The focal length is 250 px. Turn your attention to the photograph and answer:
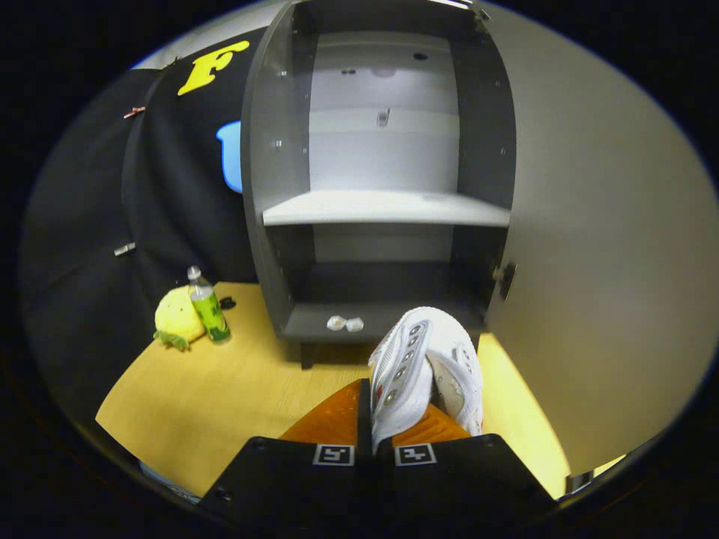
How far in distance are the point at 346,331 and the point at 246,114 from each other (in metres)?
0.336

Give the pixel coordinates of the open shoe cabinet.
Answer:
(378, 209)

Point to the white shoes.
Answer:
[425, 366]

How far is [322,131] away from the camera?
18.63 inches

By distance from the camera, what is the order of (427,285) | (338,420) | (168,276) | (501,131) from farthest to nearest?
1. (168,276)
2. (427,285)
3. (501,131)
4. (338,420)

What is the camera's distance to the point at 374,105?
1.443ft

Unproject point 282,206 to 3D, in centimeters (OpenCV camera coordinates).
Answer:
(-10.7, -10.0, 32.0)

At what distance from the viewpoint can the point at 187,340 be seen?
0.409 meters

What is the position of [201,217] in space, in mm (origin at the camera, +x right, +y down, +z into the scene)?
(-521, -199, 668)

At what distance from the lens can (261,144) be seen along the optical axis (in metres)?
0.256

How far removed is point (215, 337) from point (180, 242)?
0.516 meters

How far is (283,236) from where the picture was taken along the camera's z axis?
0.348 m

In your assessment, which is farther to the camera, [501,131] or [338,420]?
[501,131]

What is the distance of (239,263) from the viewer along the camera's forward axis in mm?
745

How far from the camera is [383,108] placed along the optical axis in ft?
1.446

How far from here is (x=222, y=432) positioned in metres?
0.239

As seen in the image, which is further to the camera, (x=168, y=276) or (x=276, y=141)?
(x=168, y=276)

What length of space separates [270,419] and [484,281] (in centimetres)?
40.7

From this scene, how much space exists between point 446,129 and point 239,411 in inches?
29.41
